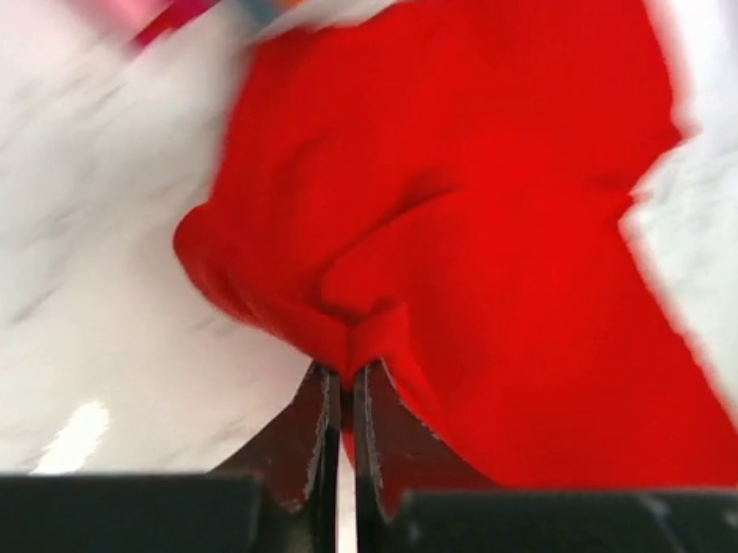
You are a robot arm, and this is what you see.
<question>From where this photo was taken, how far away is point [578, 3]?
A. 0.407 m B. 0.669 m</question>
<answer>A.</answer>
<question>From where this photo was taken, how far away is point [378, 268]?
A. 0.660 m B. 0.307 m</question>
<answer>B.</answer>
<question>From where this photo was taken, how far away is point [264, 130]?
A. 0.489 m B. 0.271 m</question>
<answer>B.</answer>
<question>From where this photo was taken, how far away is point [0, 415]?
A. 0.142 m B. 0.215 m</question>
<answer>B.</answer>
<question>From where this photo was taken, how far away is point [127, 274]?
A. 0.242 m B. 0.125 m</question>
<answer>A.</answer>
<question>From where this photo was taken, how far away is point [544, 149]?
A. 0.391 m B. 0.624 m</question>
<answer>A.</answer>
